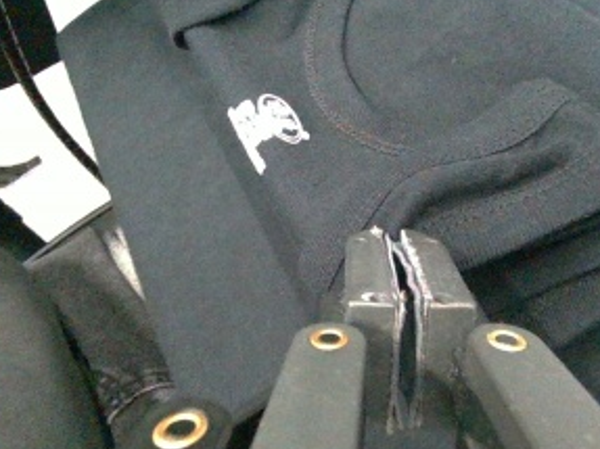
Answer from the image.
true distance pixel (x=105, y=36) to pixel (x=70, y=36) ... 2.6 cm
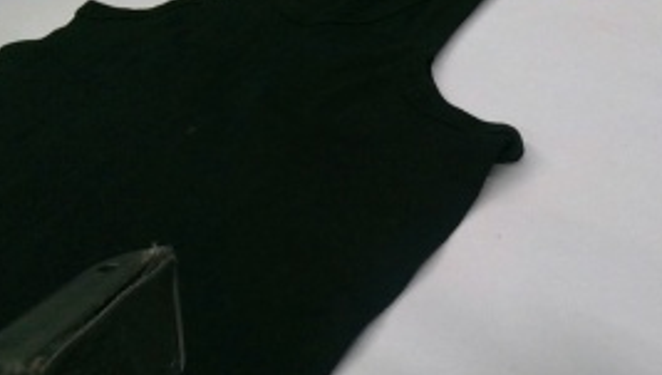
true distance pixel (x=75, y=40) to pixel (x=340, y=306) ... 33.9 cm
